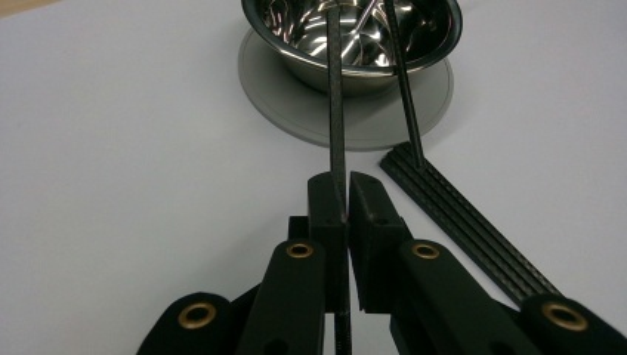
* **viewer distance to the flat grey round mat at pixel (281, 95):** 21.4 centimetres.
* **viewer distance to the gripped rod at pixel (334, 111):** 11.7 centimetres.
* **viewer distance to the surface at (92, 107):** 20.5 centimetres.
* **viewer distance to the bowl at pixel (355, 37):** 22.8 centimetres.
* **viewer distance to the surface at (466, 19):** 28.3 centimetres.
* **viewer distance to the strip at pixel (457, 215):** 18.1 centimetres.
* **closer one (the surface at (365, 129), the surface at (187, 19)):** The surface at (365, 129).
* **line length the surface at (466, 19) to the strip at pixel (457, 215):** 19.9 centimetres.
